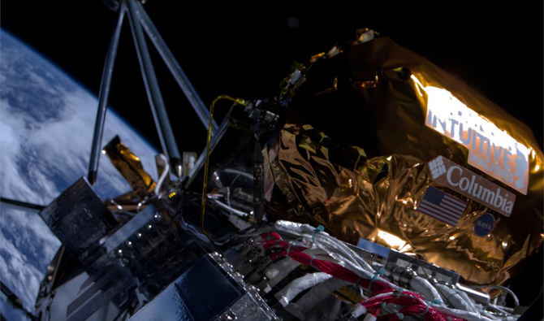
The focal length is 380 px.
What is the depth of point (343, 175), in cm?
152.0
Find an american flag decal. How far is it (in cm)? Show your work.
Location: (442, 206)
Endpoints: (423, 198), (462, 214)
Apparent size = √((462 - 423)² + (214 - 198)²) = 42 px
Physical size ≈ 17.0 cm
Depth = focal length × physical size / apparent size = 380 × 17.0 / 42 = 153.8 cm
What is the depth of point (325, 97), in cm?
159.1
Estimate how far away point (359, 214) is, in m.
1.549
